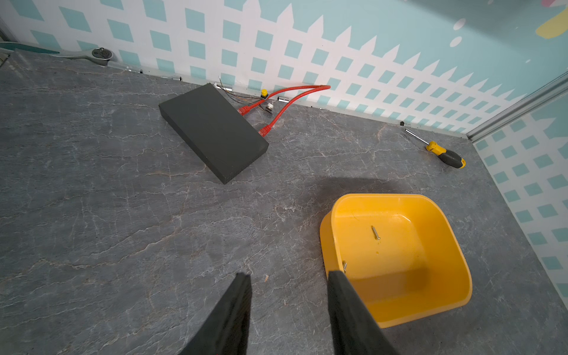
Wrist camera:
| the storage box at 384,197 z distance from camera | 339 mm |
| distance, fingertips to the black slab at 215,132 | 282 mm |
| TCP lateral offset to the storage box at 384,197 | Right: 167 mm |
